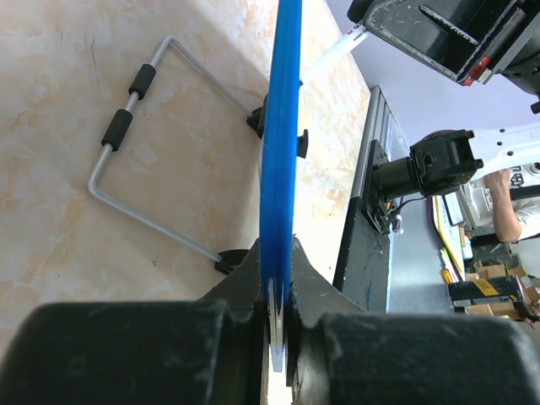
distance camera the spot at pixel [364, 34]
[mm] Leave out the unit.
200

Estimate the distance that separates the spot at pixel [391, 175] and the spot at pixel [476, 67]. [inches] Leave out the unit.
12.9

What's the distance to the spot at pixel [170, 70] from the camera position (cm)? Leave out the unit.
25.3

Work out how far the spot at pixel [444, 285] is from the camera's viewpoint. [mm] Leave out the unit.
797

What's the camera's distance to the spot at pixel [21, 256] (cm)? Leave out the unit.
15.1

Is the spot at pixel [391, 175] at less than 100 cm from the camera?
Yes.

